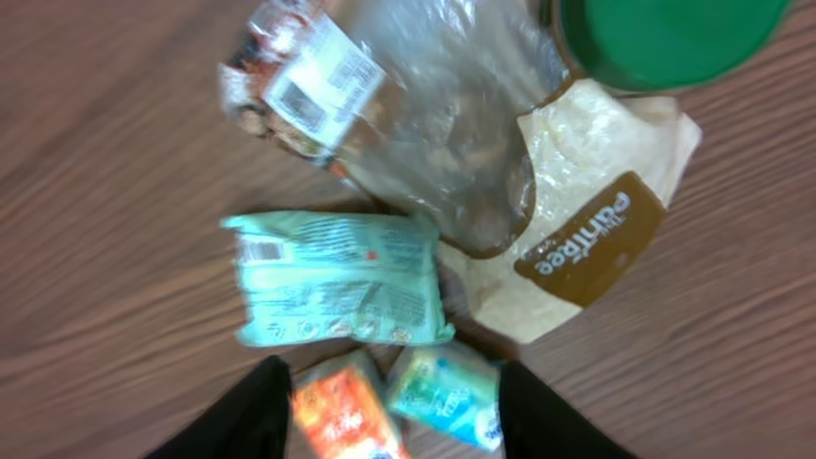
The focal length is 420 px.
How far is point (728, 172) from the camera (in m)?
0.226
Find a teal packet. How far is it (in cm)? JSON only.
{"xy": [338, 281], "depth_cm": 22.2}
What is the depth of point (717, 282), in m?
0.243
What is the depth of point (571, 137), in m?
0.169
